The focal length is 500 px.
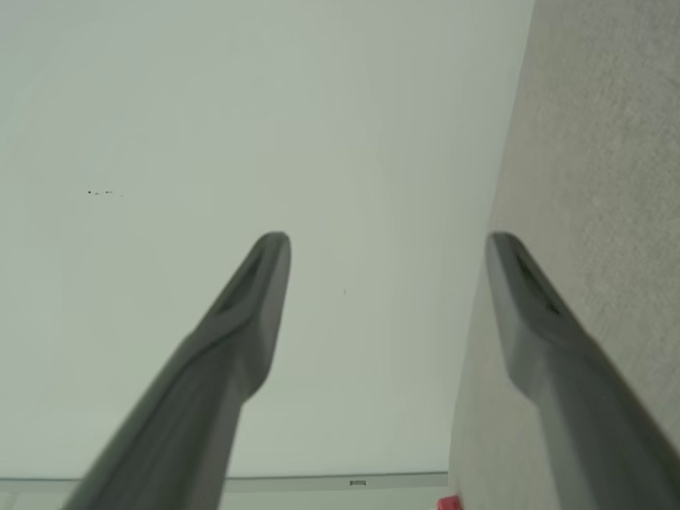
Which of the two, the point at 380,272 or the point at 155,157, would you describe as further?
the point at 380,272

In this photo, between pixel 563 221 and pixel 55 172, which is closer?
pixel 563 221

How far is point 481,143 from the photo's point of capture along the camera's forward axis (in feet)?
2.122

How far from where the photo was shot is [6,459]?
1.205 metres

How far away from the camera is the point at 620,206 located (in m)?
0.220

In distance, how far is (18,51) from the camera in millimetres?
605

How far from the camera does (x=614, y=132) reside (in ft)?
0.729

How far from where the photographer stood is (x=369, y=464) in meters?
1.180

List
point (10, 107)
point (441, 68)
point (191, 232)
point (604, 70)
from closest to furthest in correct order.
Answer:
1. point (604, 70)
2. point (441, 68)
3. point (10, 107)
4. point (191, 232)

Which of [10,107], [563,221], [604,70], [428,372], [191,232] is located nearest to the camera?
[604,70]

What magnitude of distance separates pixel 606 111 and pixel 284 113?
46.8cm

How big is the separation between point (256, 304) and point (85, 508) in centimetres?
4.0

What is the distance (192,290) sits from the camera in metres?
0.844

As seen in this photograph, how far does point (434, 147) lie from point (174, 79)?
1.123 feet

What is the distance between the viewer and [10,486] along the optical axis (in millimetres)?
1115

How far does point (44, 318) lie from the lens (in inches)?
35.32

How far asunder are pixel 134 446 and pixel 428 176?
0.648 meters

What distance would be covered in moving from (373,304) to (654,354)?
2.145ft

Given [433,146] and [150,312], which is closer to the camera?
[433,146]

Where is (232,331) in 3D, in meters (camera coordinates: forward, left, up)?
(0.087, 0.018, -0.013)

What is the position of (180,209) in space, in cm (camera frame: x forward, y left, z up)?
(74.3, 23.2, 6.8)

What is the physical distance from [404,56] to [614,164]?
0.411m

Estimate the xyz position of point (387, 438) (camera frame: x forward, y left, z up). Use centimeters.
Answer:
(110.7, -10.7, -40.2)
